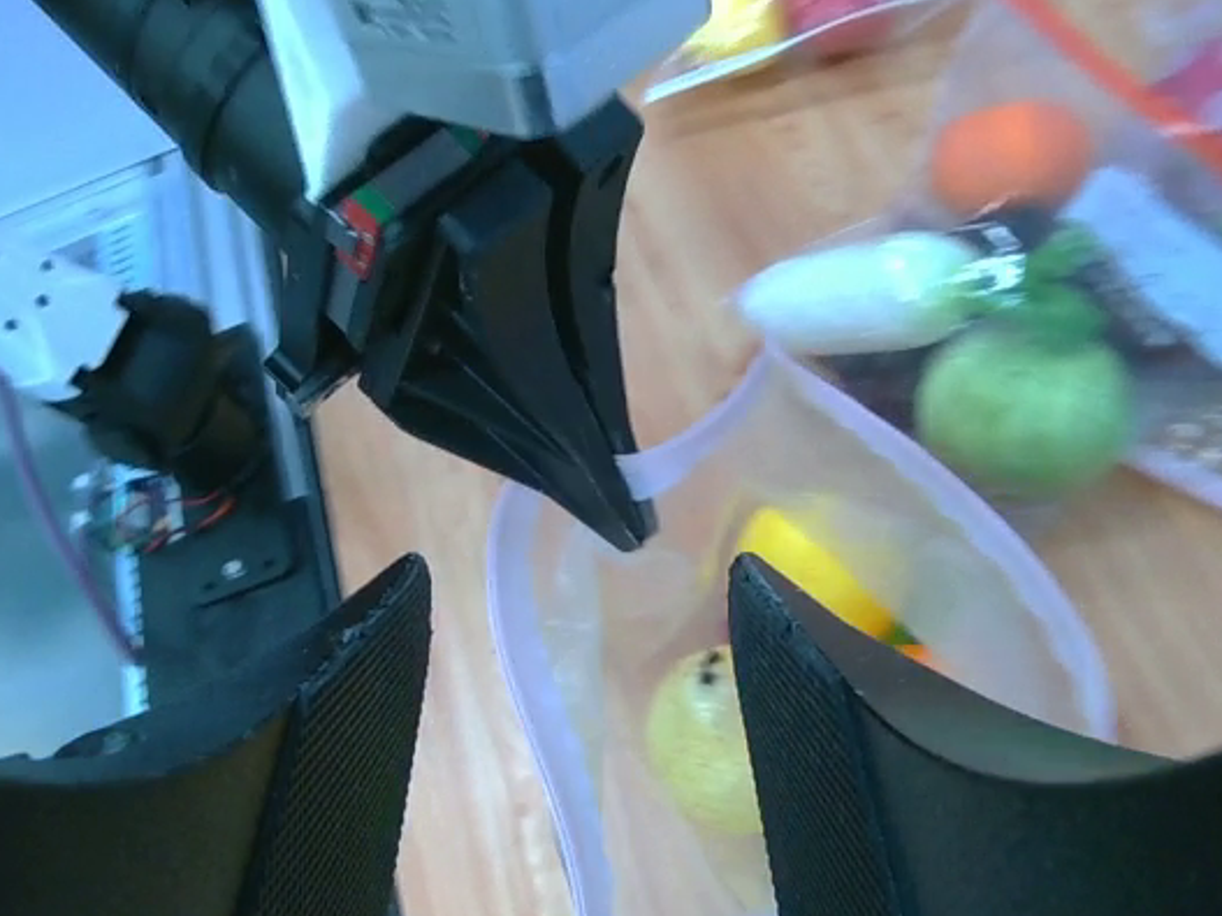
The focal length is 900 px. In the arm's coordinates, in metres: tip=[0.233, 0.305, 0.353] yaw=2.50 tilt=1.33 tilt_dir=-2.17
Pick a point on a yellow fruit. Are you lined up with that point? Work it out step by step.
Yellow fruit: pixel (694, 727)
Going straight down, the gripper lands at: (700, 754)
Offset right in the picture ≈ -0.002 m
Offset up in the picture ≈ 0.010 m
Picture right, in the arm's axes = (cos(yaw), sin(yaw)) = (cos(2.50), sin(2.50)) = (-0.801, 0.598)
Picture up, in the arm's axes = (-sin(yaw), cos(yaw)) = (-0.598, -0.801)
Move = offset right × picture right + offset up × picture up = -0.002 × (-0.801, 0.598) + 0.010 × (-0.598, -0.801) = (-0.004, -0.009) m
Target = tip + move = (0.233, 0.305) + (-0.004, -0.009) = (0.229, 0.296) m
Distance to move = √((-0.004)² + (-0.009)²) = 0.010 m
Lined up (within 0.02 m)? 0.010 < 0.02, so yes
